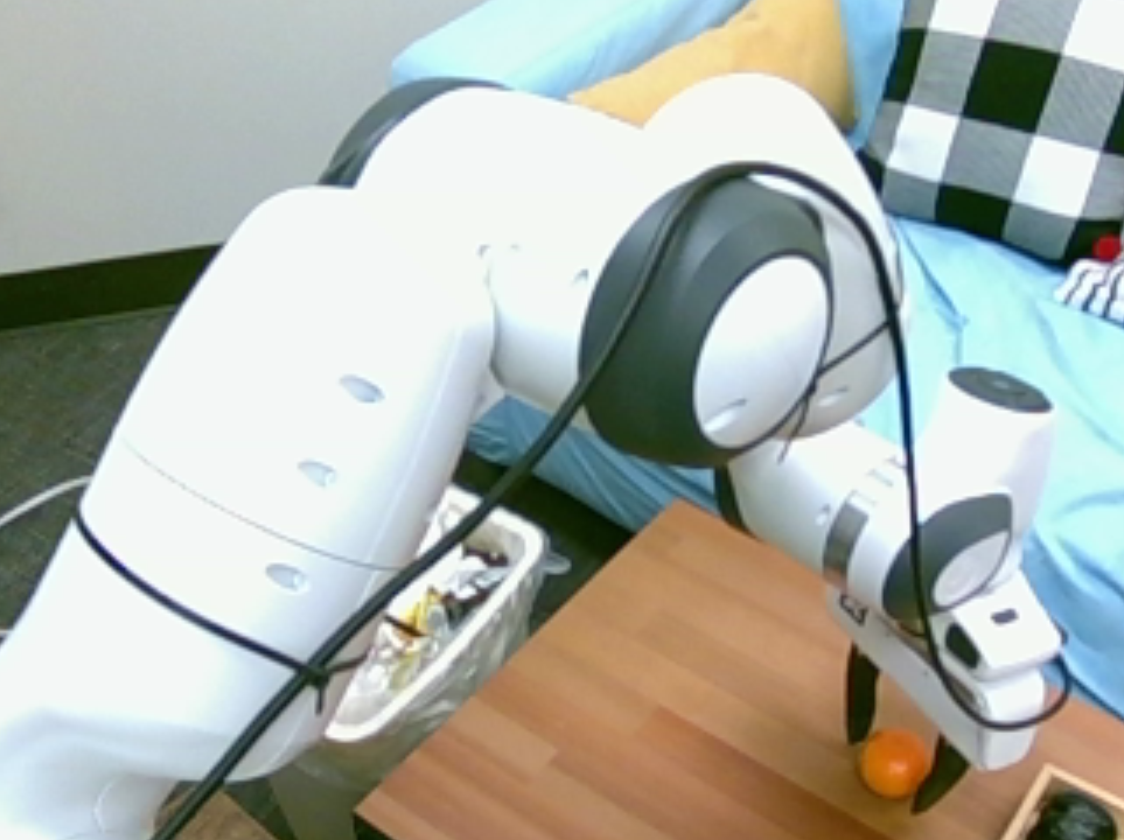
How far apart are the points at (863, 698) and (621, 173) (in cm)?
67.0
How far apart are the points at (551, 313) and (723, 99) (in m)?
0.152
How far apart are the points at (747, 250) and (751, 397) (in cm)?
5.0
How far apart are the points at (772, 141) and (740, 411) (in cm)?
14.0
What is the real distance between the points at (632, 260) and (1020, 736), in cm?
58.7
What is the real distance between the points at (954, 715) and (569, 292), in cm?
58.4
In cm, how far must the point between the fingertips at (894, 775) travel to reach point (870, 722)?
4.5
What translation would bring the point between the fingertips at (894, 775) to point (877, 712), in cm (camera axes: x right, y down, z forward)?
-1.1, -4.8, 1.3
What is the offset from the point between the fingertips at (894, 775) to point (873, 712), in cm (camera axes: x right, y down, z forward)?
-1.4, -4.8, 1.1
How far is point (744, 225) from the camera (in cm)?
46.2
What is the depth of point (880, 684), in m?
1.071
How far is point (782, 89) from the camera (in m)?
0.570
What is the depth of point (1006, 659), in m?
0.899
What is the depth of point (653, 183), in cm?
48.0
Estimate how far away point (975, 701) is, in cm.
93.5
